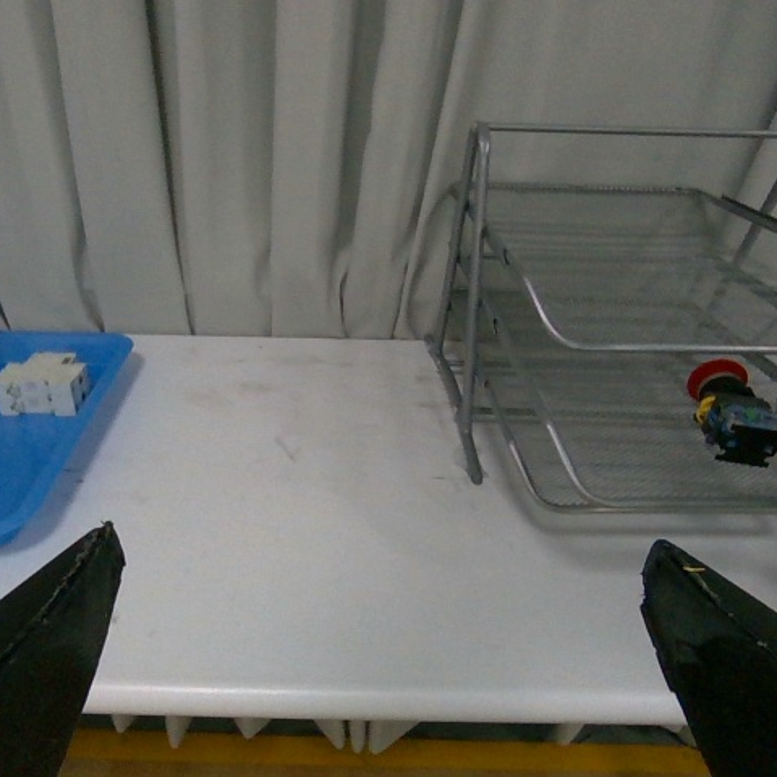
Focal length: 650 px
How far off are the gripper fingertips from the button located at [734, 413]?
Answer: From the fingertips, the distance to the button located at [734, 413] comes to 39cm.
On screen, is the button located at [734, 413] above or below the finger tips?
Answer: The button located at [734, 413] appears above the finger tips in the 2D image.
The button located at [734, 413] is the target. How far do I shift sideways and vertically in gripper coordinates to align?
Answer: To line the gripper up with the button located at [734, 413] in its own frame, it should move 25cm right and 14cm down.
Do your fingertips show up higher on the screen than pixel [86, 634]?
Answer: Yes.
